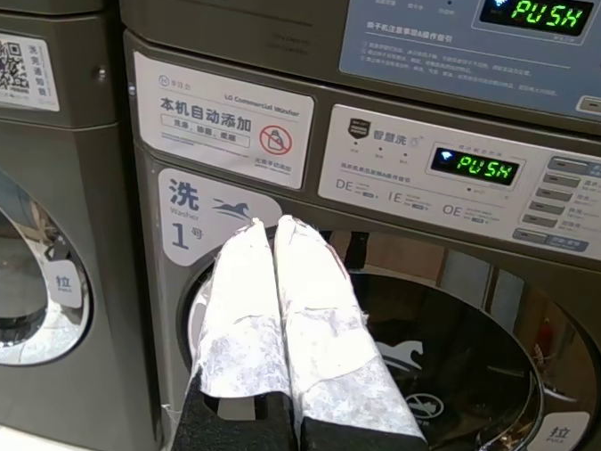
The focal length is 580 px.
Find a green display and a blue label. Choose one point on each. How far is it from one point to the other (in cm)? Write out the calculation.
Green display: at (548, 13), depth ≈ 41.0 cm
Blue label: at (591, 45), depth ≈ 41.1 cm
Gap across the image ≈ 3.9 cm
Depth gap = 41.1 - 41.0 = 0.1 cm
Total distance = √(gap across the image² + depth gap²) = √(3.9² + 0.1²) = 3.9 cm
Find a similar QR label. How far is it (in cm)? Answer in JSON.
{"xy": [10, 56], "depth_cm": 63.2}
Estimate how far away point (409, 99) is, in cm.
49.0
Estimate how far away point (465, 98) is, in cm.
46.7
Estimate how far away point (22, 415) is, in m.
1.263
